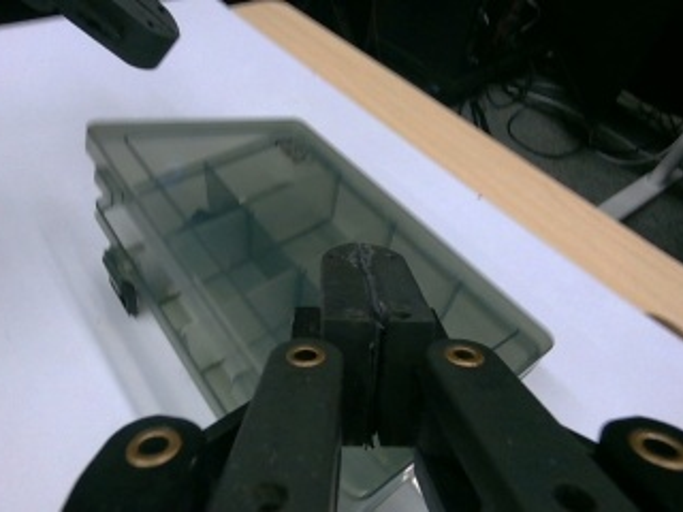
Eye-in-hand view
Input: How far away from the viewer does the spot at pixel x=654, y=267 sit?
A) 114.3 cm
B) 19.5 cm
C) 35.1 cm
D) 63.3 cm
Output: C) 35.1 cm
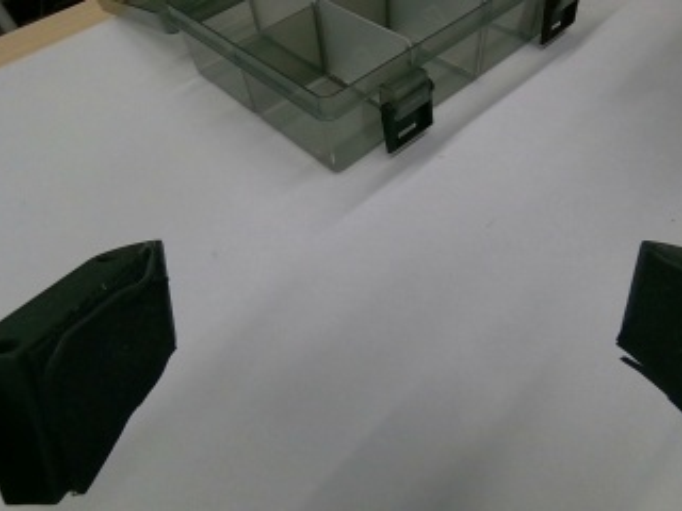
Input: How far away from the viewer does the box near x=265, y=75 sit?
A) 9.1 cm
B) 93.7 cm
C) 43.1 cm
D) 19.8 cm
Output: D) 19.8 cm
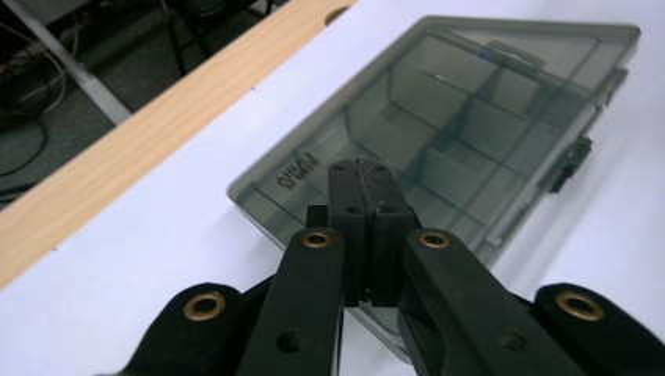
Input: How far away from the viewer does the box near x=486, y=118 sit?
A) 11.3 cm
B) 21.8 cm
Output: B) 21.8 cm
